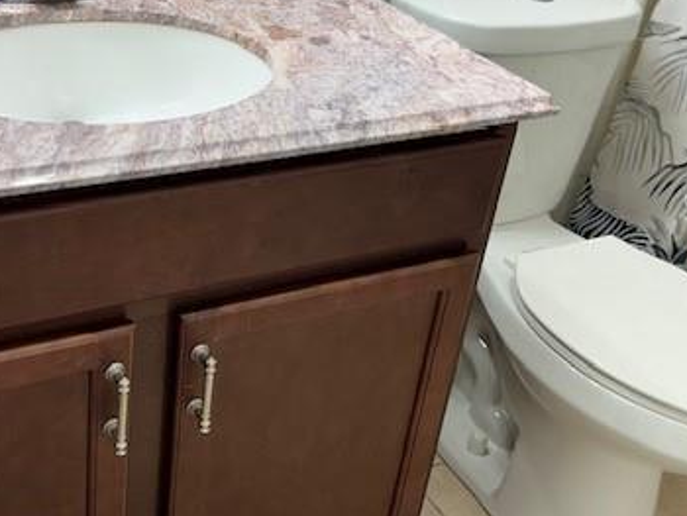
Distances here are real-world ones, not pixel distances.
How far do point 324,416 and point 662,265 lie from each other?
72 centimetres

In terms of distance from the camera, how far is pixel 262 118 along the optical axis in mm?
971

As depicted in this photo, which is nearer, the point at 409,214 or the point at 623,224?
the point at 409,214

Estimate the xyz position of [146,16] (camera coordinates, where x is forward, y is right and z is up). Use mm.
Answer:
(1208, -246, 302)

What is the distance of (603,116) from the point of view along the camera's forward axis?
6.35ft

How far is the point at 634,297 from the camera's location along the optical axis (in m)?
1.58

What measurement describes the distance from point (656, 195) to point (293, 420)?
3.01 feet

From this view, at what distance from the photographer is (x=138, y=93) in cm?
122

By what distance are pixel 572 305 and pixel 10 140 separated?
0.95 meters

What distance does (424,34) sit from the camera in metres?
1.24

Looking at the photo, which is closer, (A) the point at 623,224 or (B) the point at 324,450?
(B) the point at 324,450

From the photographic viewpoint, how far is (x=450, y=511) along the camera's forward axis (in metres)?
1.80

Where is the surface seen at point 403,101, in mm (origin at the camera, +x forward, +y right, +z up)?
(1053, 63, 166)

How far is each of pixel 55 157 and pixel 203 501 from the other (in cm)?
52

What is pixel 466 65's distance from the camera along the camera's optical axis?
1.17m

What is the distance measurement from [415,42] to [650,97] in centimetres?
72

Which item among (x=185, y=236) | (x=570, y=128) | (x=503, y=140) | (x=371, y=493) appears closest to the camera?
(x=185, y=236)

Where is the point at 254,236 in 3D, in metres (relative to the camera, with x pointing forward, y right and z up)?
(1.01, -0.09, 0.02)

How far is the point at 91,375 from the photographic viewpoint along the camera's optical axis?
0.99m

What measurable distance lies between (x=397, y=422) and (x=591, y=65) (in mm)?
696

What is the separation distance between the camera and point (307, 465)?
1258 millimetres

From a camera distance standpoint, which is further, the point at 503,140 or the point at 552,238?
the point at 552,238

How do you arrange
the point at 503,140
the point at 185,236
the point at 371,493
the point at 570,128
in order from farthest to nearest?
the point at 570,128
the point at 371,493
the point at 503,140
the point at 185,236
